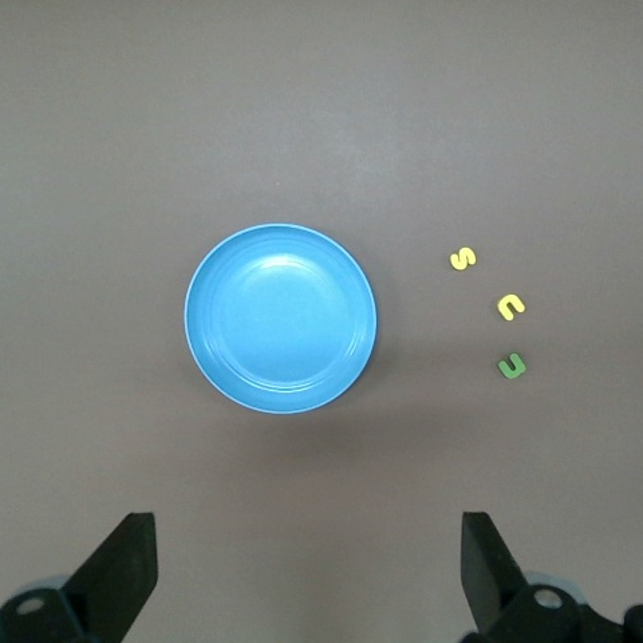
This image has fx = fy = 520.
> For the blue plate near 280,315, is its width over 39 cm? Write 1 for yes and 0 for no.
0
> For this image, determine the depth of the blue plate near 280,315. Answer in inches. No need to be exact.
I'd say 22 in.
